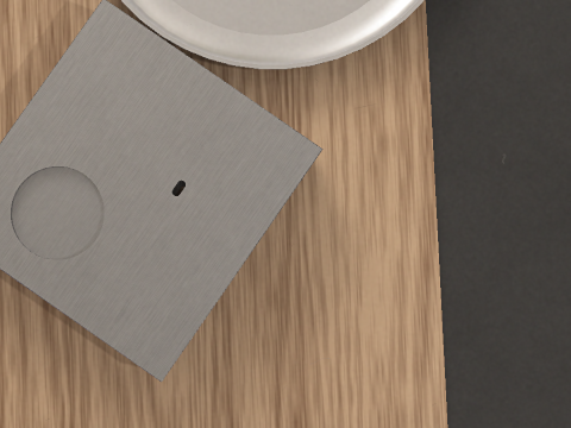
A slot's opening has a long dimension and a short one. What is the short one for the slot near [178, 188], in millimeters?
~5 mm
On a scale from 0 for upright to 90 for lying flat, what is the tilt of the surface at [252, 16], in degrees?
~90 degrees
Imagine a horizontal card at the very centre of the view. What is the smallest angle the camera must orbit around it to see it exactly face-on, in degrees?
~5 degrees
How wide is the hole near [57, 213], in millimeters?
~50 mm
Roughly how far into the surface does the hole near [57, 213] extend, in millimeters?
~4 mm
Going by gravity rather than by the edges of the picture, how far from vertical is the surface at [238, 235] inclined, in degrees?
~90 degrees
